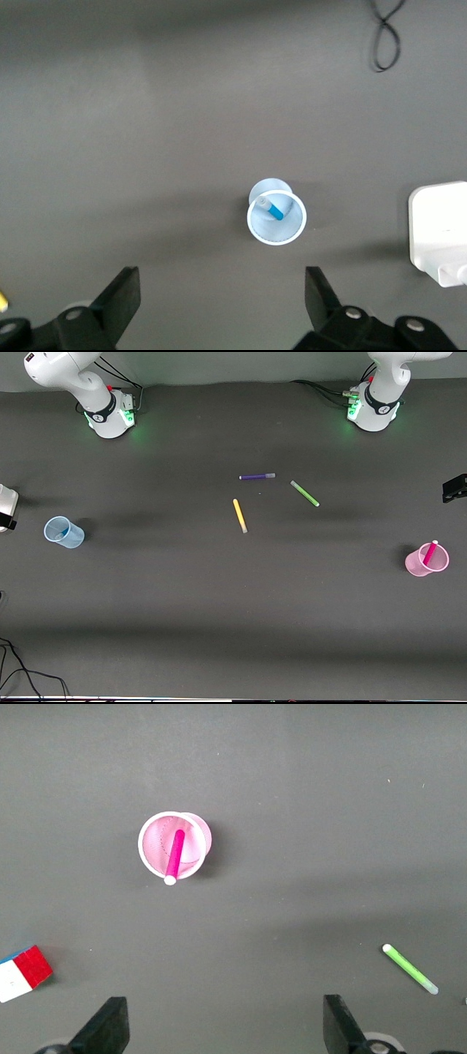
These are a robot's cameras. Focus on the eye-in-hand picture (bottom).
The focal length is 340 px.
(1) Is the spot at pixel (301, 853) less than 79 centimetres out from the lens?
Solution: Yes.
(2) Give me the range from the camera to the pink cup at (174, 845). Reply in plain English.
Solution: The camera is 47.6 centimetres from the pink cup at (174, 845).
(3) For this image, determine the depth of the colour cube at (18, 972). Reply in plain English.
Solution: Depth: 54.0 centimetres.
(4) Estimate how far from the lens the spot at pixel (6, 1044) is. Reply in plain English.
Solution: I'd estimate 64.1 centimetres.
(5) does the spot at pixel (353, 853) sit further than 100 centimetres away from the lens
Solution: No.
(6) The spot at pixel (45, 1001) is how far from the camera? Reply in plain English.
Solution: I'd say 61.7 centimetres.
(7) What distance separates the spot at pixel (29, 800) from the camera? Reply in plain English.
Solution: Roughly 54.1 centimetres from the viewpoint.
